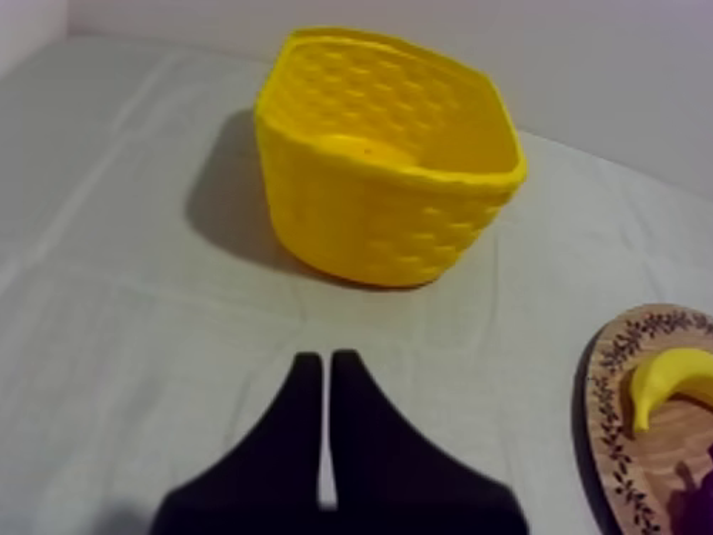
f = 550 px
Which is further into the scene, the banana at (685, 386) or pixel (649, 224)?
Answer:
pixel (649, 224)
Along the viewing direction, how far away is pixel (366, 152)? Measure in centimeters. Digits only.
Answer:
52.2
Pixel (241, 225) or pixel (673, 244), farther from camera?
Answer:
pixel (673, 244)
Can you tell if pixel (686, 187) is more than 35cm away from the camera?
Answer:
Yes.
